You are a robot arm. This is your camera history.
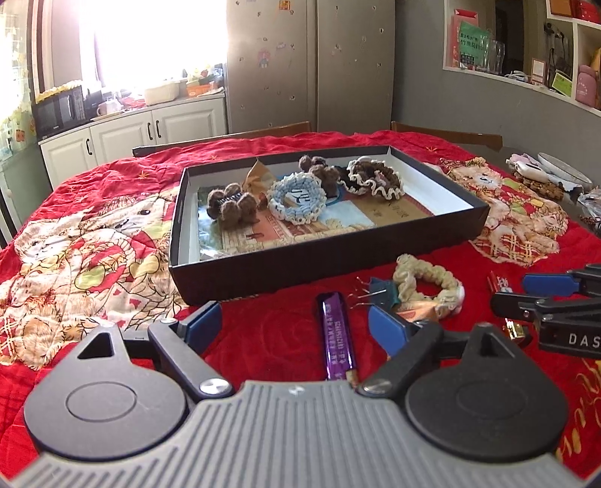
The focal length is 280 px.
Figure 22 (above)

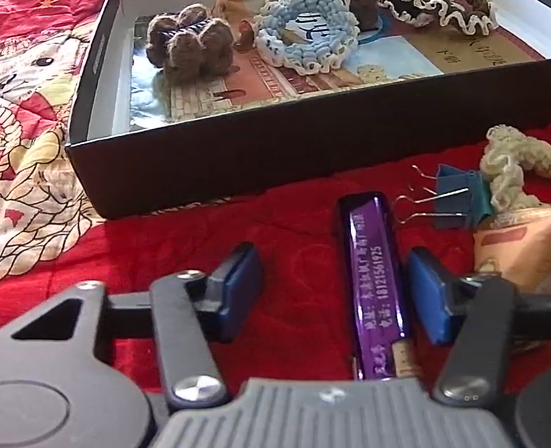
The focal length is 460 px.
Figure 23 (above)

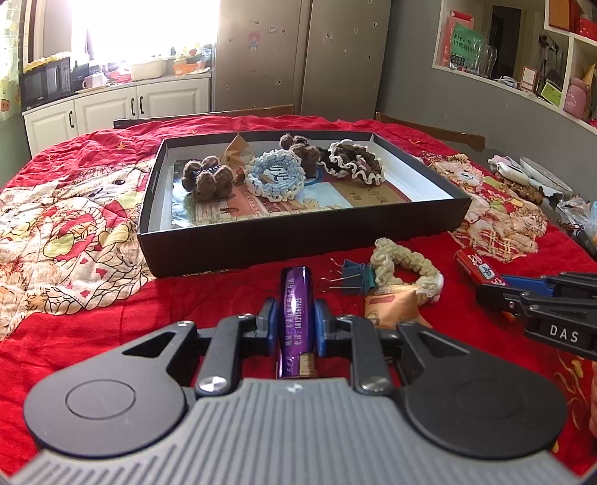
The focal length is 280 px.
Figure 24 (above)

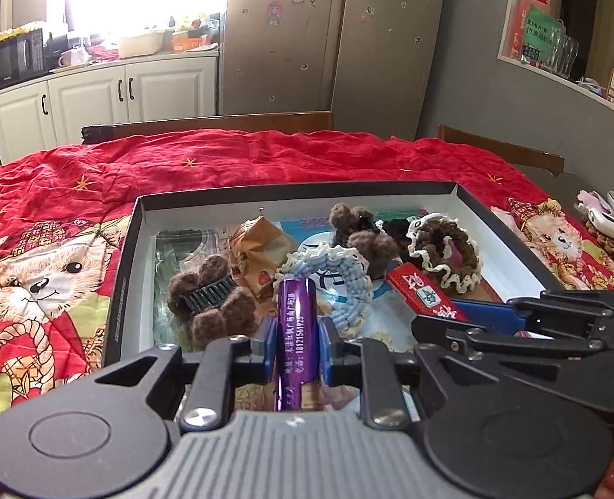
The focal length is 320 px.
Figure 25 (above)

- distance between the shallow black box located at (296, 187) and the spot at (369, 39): 117 centimetres
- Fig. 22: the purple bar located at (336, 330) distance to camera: 18 centimetres
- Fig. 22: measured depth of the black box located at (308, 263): 21 centimetres
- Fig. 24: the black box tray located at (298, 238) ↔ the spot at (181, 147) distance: 23 centimetres
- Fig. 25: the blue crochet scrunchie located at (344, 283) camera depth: 21 centimetres
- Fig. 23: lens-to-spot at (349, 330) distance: 15 centimetres
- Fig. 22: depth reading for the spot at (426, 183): 35 centimetres
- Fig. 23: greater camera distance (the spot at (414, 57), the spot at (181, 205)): the spot at (414, 57)
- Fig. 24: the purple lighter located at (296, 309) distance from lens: 13 centimetres
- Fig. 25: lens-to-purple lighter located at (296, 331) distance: 13 centimetres
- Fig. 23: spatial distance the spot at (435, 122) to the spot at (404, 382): 16 centimetres
